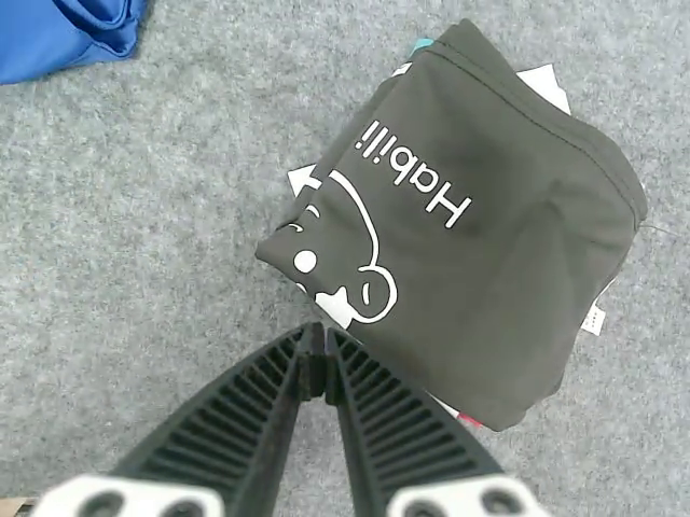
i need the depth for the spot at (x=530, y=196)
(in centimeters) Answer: 25.1 cm.
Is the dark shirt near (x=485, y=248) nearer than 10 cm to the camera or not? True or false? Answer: False.
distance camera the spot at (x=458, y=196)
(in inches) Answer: 10.0 in.
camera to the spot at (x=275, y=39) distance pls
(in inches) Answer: 11.3 in.
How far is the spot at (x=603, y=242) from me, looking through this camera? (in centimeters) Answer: 25.7 cm.
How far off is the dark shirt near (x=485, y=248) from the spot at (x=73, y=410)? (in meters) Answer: 0.239 m.
